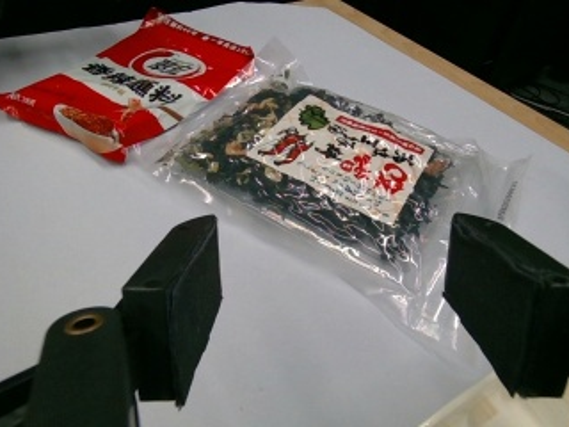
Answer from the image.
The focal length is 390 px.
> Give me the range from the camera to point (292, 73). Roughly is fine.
Somewhere near 39 cm.
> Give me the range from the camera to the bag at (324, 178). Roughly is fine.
Somewhere near 28 cm.
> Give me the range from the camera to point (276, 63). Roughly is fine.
Somewhere near 38 cm.
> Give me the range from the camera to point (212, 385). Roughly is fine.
Somewhere near 20 cm.
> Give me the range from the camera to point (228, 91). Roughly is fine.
Somewhere near 38 cm.
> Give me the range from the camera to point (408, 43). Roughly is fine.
Somewhere near 54 cm.
